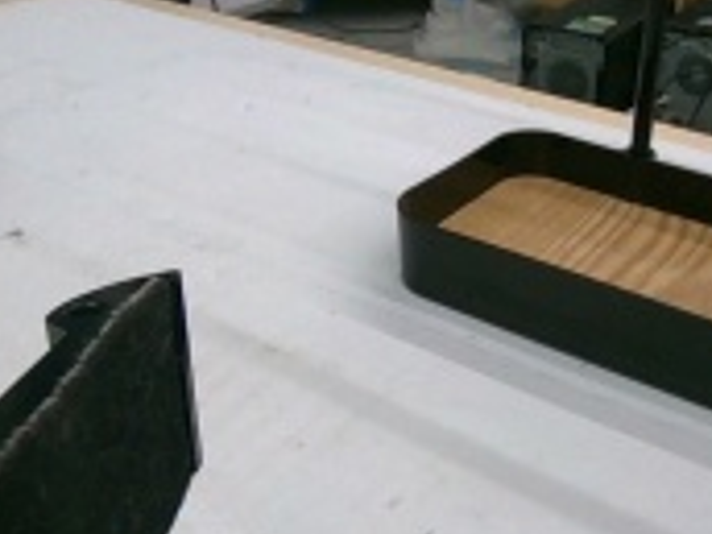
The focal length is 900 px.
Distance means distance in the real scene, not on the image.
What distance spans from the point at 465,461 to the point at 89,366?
18.2cm

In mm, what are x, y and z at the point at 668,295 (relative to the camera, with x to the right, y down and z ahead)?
(108, 10, 299)

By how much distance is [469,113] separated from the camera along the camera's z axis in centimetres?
46.8

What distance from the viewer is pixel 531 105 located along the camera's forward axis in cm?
51.1

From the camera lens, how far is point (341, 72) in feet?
1.74

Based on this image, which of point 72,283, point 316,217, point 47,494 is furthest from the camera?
point 316,217

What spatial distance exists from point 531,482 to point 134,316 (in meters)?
0.17

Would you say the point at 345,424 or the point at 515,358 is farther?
the point at 515,358

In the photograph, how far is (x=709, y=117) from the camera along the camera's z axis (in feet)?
5.49

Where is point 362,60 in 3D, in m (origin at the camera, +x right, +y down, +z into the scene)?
(0.006, -0.132, 0.583)

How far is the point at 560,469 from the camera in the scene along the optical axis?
0.24 metres

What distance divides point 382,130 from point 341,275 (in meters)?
0.14

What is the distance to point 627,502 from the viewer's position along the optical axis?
230mm

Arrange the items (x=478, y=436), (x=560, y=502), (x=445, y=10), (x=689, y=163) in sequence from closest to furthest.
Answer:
(x=560, y=502)
(x=478, y=436)
(x=689, y=163)
(x=445, y=10)

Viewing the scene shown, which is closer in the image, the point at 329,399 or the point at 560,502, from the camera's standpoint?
the point at 560,502

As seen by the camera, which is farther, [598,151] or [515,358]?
[598,151]

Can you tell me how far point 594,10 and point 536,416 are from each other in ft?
5.11

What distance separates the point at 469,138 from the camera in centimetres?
44.3

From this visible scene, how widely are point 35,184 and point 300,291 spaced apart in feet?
0.49

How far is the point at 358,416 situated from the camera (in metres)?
0.27

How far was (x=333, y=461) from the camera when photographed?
0.25m

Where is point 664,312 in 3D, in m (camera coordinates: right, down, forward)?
(0.091, 0.013, 0.257)

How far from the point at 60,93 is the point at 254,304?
0.24 meters
